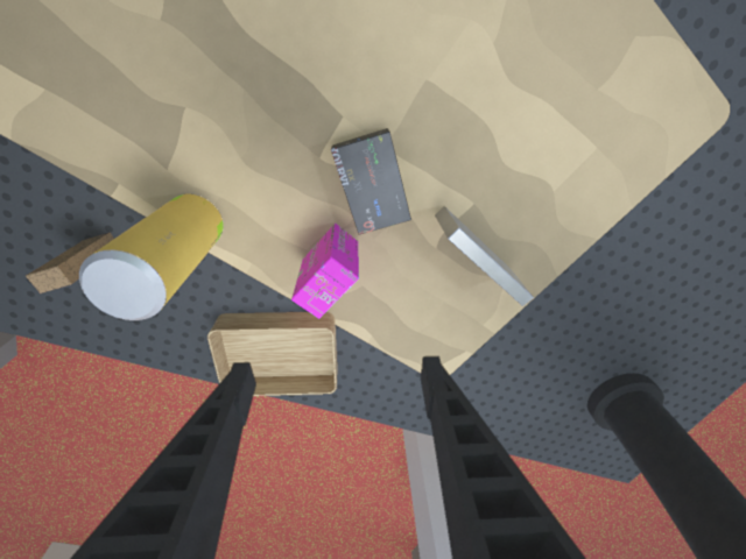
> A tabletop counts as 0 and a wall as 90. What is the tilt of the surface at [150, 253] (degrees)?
Approximately 90 deg.
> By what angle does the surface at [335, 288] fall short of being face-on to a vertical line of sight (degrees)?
Approximately 0 deg.
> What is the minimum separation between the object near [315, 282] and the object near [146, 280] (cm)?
Approximately 8.1 centimeters.
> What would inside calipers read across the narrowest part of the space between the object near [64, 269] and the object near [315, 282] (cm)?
Approximately 17.9 centimeters.
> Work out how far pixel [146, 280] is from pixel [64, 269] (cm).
Approximately 12.3 centimeters.
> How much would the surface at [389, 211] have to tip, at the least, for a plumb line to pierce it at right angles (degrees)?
Approximately 0 deg.
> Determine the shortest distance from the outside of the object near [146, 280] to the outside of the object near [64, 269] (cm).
Approximately 5.8 centimeters.
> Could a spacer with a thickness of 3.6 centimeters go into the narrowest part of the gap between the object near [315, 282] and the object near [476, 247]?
Yes.
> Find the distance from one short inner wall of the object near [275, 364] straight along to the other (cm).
Approximately 12.8 centimeters.
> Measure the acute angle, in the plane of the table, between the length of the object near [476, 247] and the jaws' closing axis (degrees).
Approximately 43 deg.
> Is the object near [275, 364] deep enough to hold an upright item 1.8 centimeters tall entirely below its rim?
Yes.
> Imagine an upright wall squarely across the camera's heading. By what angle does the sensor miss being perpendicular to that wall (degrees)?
Approximately 29 deg.
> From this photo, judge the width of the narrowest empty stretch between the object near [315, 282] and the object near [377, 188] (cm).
Approximately 1.2 centimeters.
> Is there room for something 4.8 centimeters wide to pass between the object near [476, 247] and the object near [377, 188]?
No.
